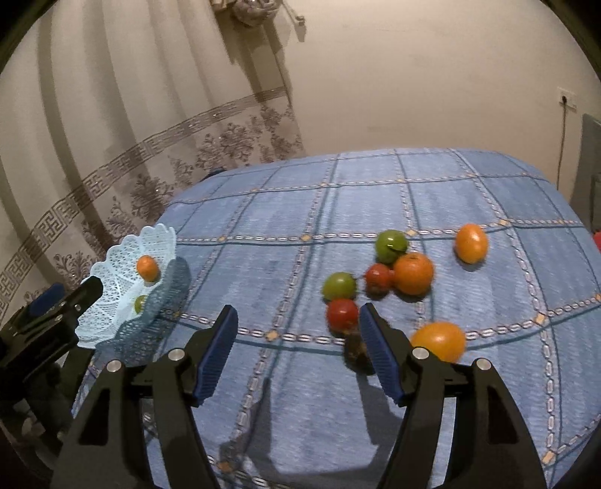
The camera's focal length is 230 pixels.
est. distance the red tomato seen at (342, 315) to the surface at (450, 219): 18 cm.
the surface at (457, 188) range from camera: 27 cm.
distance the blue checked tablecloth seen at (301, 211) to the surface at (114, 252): 32 cm.
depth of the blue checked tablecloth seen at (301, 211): 32 cm.
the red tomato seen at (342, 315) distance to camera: 17 cm.
